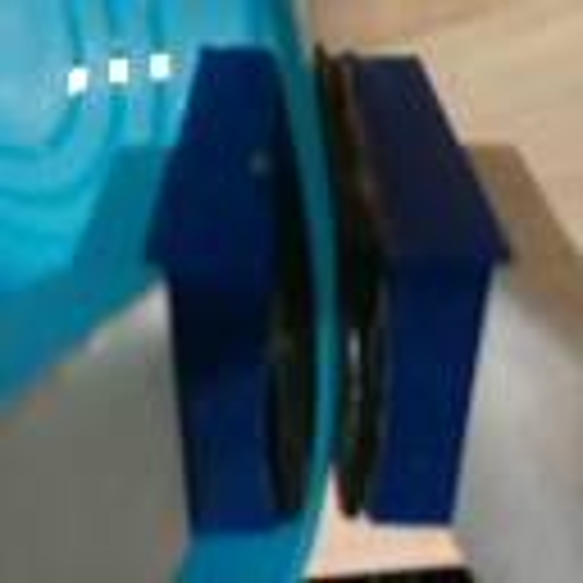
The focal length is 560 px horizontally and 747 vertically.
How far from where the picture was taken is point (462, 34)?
0.43 m

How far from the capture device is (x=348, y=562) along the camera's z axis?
2.307 feet

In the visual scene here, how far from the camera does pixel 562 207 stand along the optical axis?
1.591ft

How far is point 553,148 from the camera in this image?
0.46 m

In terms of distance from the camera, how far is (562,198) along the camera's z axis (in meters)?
0.48

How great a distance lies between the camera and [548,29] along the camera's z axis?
16.73 inches

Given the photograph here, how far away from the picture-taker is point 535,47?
431 millimetres
